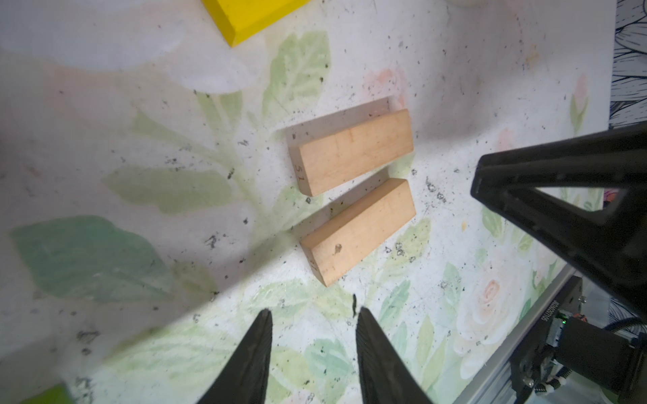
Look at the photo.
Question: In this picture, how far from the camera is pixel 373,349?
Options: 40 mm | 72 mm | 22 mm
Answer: 72 mm

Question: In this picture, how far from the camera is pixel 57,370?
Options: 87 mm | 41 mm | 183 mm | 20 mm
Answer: 87 mm

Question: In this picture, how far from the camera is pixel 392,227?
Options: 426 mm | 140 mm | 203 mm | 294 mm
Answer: 140 mm

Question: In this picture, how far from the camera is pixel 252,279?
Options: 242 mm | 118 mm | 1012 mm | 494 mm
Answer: 118 mm

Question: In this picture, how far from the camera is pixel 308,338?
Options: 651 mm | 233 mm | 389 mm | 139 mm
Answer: 139 mm

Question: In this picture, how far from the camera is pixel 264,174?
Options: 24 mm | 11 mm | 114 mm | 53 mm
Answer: 114 mm

